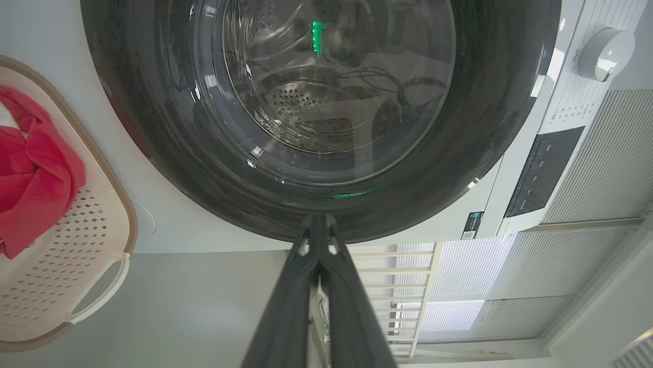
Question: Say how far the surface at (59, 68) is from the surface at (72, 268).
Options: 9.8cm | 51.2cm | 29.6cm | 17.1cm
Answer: 29.6cm

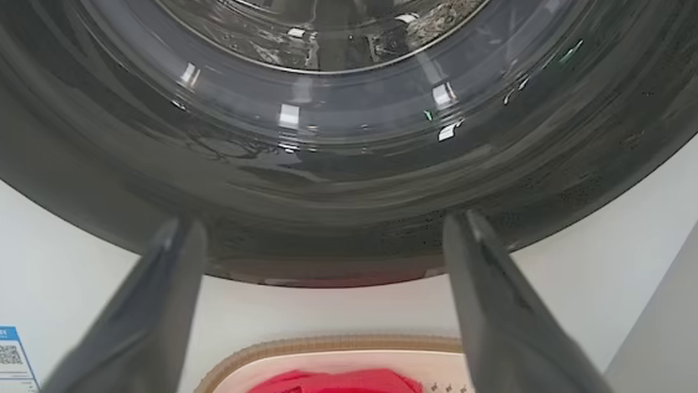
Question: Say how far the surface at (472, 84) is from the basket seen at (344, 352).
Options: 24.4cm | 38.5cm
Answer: 24.4cm

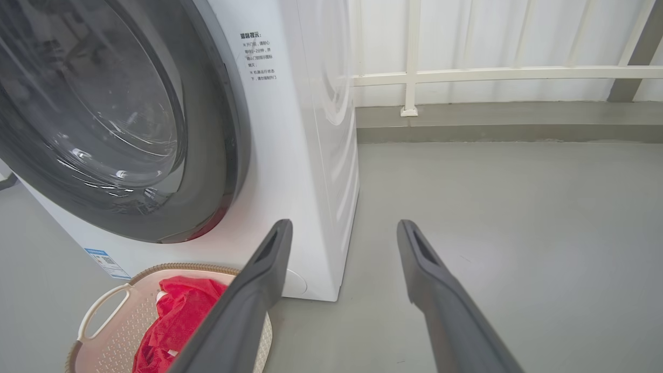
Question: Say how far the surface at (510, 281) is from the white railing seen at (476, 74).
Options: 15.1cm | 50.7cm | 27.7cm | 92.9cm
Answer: 92.9cm

